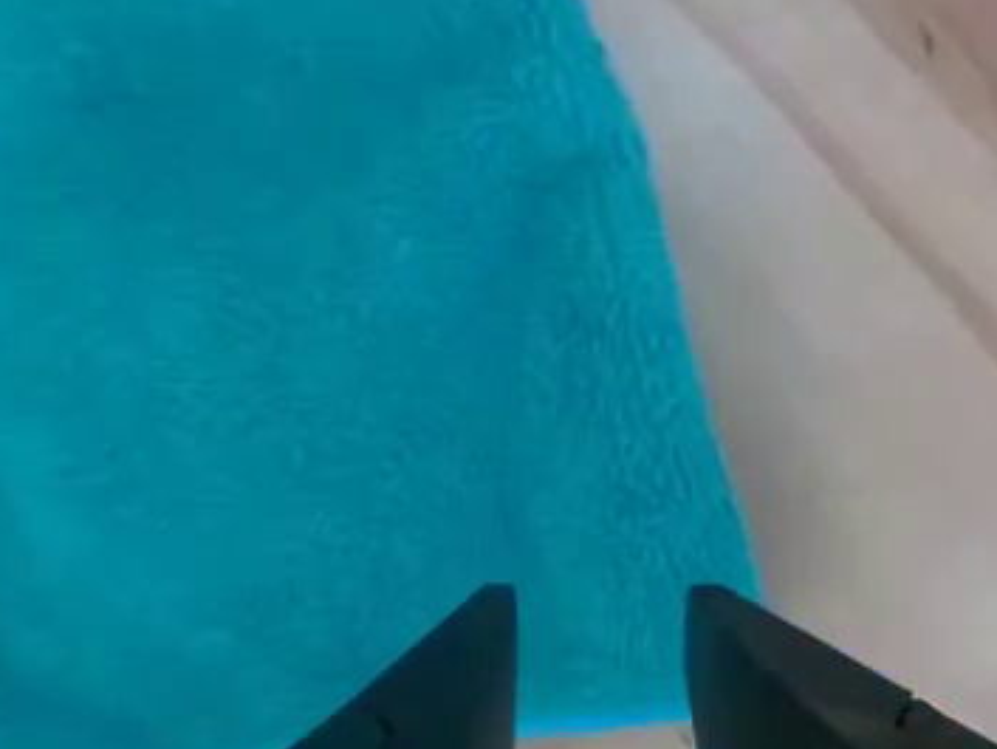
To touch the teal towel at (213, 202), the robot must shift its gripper 6 cm to the left, 4 cm up and 7 cm forward.
